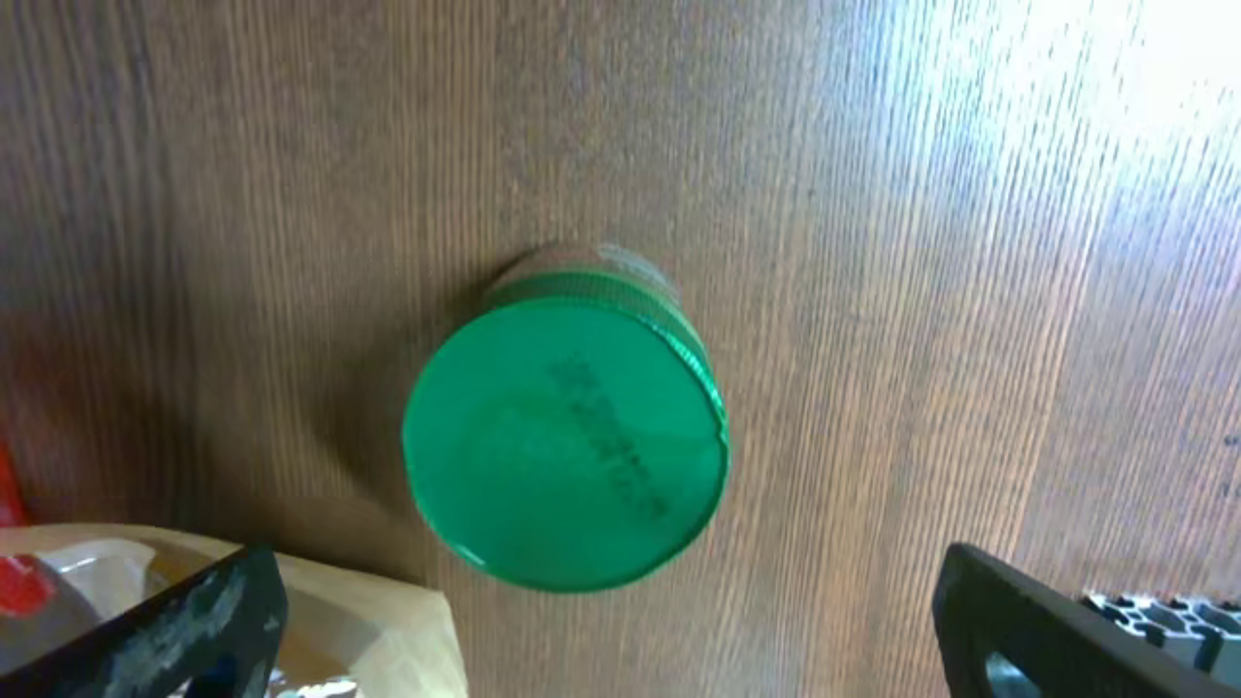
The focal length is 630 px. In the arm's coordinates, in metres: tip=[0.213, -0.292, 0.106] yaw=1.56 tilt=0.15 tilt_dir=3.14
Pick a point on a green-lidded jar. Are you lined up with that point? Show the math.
Green-lidded jar: pixel (567, 427)
Spot straight below the gripper: (615, 473)
Gap right in the picture ≈ -0.009 m
Gap up in the picture ≈ 0.010 m
Picture right, in the arm's axes = (cos(yaw), sin(yaw)) = (cos(1.56), sin(1.56)) = (0.011, 1.000)
Picture up, in the arm's axes = (-sin(yaw), cos(yaw)) = (-1.000, 0.011)
Move = gap right · picture right + gap up · picture up = -0.009 · (0.011, 1.000) + 0.010 · (-1.000, 0.011) = (-0.010, -0.009) m
New position = tip + move = (0.213, -0.292) + (-0.010, -0.009) = (0.203, -0.301) m
Distance to move = √((-0.010)² + (-0.009)²) = 0.013 m
Lined up (within 0.02 m)? 0.013 < 0.02, so yes
